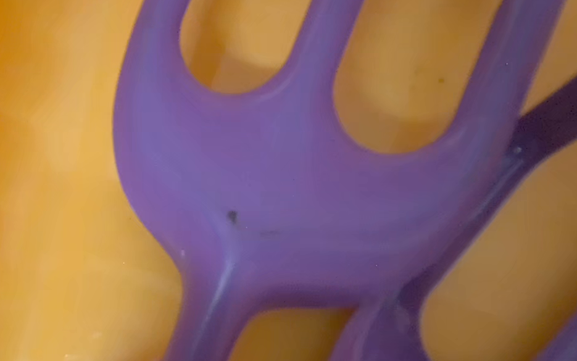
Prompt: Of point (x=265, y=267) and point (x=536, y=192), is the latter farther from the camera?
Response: yes

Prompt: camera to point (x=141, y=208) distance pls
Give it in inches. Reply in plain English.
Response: It's about 3.5 inches away.

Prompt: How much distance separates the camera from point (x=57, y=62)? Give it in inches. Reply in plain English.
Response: It's roughly 3.9 inches from the lens.

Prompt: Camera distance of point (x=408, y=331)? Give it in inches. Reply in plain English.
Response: Approximately 4.1 inches.

